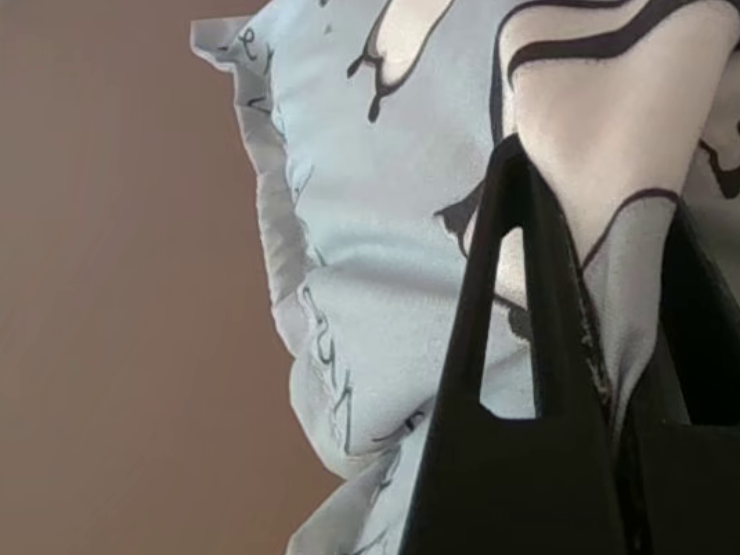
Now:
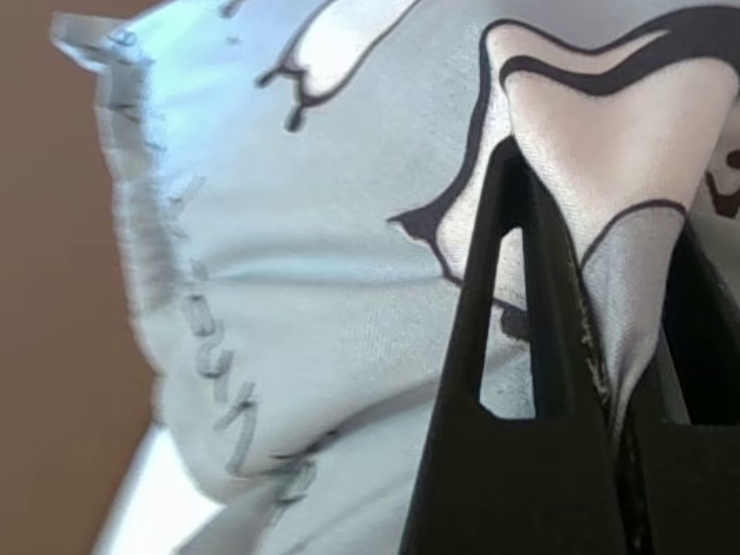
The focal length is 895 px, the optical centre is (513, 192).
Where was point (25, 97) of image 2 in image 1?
[242, 251]
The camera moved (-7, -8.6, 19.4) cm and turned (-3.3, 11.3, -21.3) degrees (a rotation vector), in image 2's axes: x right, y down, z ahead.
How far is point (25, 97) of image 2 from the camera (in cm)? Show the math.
In image 1: (242, 251)
Lens distortion: small
Corrected for the turn = (242, 251) rotated by (3.3, -11.3, 21.3) degrees = (44, 57)
Parallax in y = 57 − 97 = -40 px
Pixels from centre = 57 − 192 = -135 px
Depth = (focal length × move down − pixels from centre × move ahead) / parallax = (895 × (-8.6) − (-135) × 19.4) / (-40) = (-7697 − (-2619)) / (-40) = -5078 / (-40) = 127.0 cm
